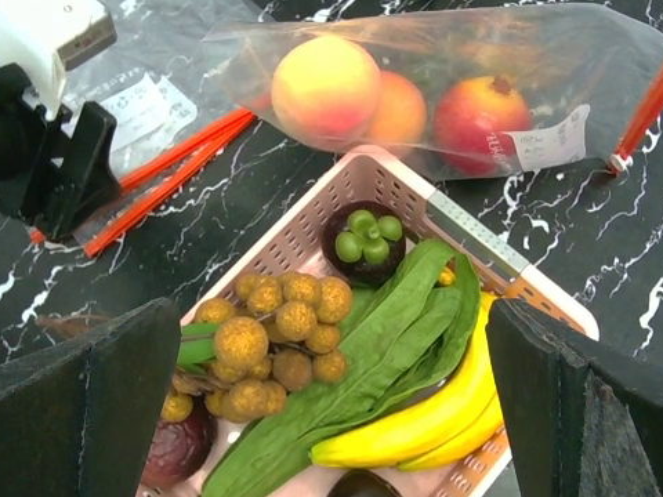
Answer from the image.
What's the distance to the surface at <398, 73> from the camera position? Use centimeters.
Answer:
Approximately 31.1 cm
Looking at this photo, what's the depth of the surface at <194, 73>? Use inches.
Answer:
Approximately 20.2 in
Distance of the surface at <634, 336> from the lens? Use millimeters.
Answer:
Approximately 408 mm
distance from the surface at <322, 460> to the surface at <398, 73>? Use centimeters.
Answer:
Approximately 24.7 cm
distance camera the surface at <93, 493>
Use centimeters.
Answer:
Approximately 10.3 cm
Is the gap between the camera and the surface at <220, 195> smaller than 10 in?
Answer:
No
